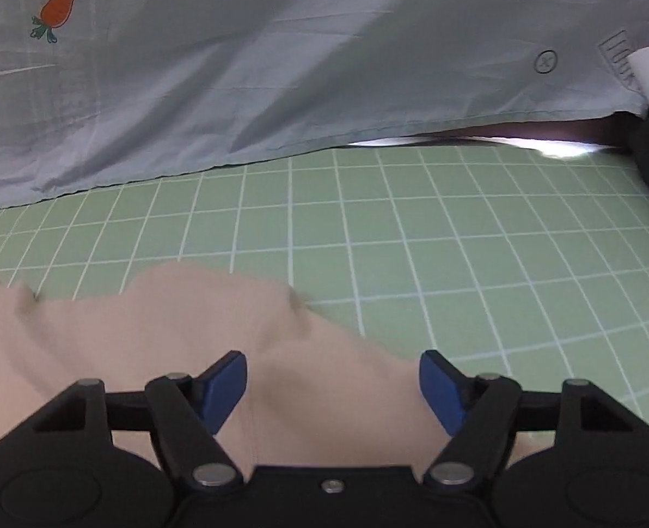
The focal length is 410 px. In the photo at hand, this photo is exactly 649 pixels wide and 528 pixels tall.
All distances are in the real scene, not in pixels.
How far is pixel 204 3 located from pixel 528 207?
0.30 metres

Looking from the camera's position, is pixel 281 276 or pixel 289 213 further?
pixel 289 213

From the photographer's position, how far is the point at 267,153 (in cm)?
33.7

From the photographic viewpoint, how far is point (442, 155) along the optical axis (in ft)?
1.12

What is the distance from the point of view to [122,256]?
264 mm

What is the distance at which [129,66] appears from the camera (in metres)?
0.29

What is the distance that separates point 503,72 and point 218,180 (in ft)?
0.88

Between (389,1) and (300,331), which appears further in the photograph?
(389,1)

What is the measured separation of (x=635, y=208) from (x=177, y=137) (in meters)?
0.42

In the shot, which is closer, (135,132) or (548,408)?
(548,408)

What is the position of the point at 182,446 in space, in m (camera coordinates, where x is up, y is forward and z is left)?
(-0.032, 0.062, 0.025)

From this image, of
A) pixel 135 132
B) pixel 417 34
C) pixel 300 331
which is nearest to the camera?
pixel 300 331

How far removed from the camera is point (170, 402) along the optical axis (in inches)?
3.12

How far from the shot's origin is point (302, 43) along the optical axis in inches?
11.26

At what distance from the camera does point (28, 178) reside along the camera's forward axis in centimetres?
33.0

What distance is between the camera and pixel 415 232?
0.27 m

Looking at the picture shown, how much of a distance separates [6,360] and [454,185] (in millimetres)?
356

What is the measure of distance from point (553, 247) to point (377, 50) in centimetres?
20.3

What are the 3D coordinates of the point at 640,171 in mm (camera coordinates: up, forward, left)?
(93, 313, -323)

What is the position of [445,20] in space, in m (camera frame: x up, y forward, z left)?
(0.192, 0.269, -0.094)

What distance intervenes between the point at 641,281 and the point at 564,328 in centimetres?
9.4

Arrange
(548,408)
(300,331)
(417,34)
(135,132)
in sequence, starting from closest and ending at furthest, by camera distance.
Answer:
(548,408), (300,331), (417,34), (135,132)

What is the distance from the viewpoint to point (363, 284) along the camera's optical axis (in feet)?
0.79
